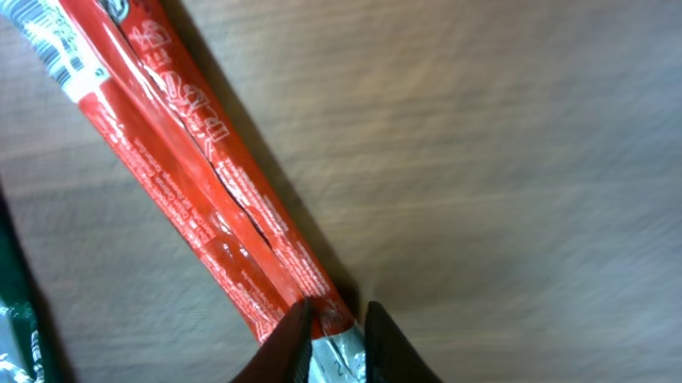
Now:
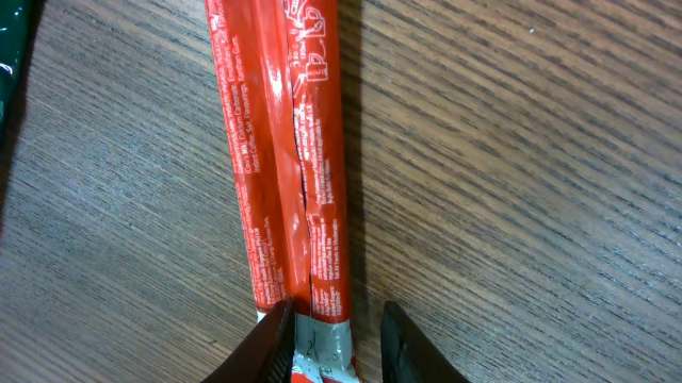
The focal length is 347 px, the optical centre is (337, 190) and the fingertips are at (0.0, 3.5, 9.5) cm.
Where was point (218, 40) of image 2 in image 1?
[124, 149]
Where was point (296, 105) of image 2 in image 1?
[216, 166]
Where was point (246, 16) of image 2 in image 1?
[135, 119]
